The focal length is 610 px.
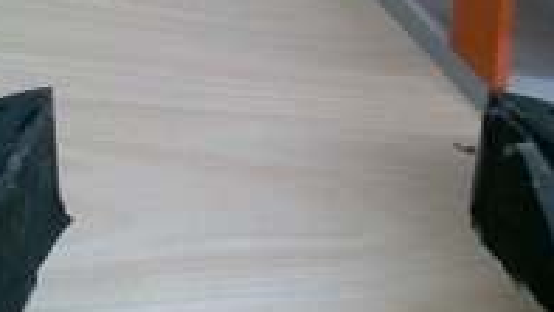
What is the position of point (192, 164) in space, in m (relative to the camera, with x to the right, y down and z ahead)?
(-0.028, 0.003, 0.199)

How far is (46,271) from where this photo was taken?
152mm

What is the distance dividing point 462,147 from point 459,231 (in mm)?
56

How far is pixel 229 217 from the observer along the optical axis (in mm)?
187

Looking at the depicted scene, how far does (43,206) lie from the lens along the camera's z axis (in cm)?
9.0

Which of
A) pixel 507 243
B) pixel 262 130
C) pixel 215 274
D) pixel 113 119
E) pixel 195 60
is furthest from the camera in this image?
pixel 195 60

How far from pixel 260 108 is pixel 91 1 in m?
0.09

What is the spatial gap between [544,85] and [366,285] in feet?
0.59

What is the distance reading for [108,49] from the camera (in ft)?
0.77

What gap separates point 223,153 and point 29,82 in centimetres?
7.2

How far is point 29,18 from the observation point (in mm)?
233

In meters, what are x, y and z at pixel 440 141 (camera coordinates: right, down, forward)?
(0.066, -0.006, 0.260)

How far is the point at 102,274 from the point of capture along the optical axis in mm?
156

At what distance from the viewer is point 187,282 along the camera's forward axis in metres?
0.16

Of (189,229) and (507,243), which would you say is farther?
(189,229)

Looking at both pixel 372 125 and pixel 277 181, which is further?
pixel 372 125

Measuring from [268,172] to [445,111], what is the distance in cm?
11.1

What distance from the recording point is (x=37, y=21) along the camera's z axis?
234 millimetres

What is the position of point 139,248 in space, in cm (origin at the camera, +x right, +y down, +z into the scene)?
(-3.8, 2.5, 16.6)

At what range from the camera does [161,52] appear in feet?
0.80

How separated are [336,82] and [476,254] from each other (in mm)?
96

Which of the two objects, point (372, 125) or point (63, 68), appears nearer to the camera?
point (63, 68)

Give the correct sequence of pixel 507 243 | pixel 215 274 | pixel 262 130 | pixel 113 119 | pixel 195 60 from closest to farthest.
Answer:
1. pixel 507 243
2. pixel 215 274
3. pixel 113 119
4. pixel 262 130
5. pixel 195 60
